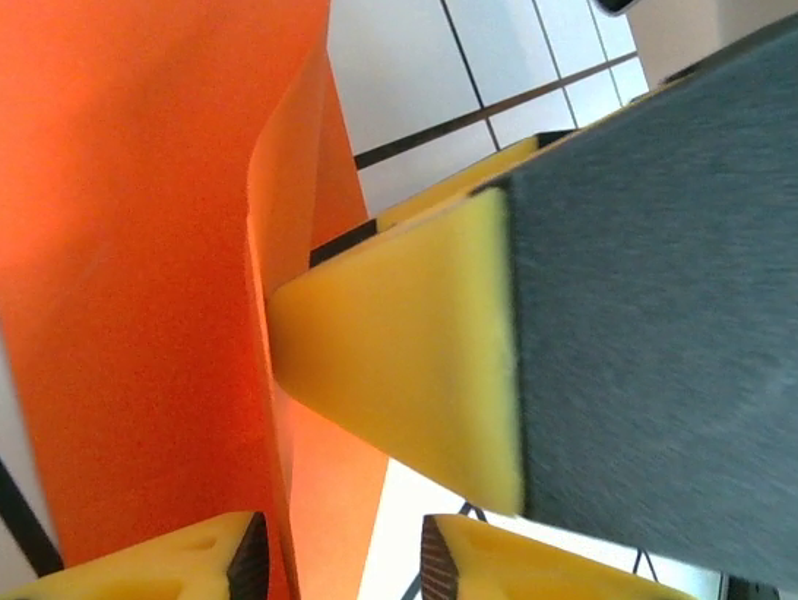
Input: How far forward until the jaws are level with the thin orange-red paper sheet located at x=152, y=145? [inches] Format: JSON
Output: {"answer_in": 1.8}
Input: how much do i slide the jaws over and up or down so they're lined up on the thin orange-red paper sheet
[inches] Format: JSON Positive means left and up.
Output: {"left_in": 1.5, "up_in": 2.1}
